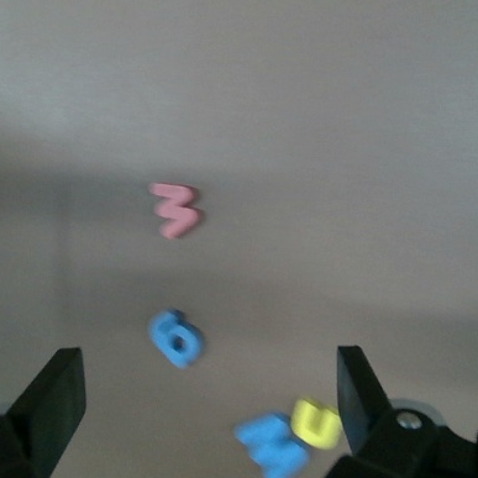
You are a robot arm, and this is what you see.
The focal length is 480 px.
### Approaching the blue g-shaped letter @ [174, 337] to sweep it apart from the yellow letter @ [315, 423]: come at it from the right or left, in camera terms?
right

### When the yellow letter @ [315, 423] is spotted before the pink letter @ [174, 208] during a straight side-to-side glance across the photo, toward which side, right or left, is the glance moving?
left

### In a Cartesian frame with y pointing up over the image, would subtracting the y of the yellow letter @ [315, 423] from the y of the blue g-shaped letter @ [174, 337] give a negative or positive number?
positive

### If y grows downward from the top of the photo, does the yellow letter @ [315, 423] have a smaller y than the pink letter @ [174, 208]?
no

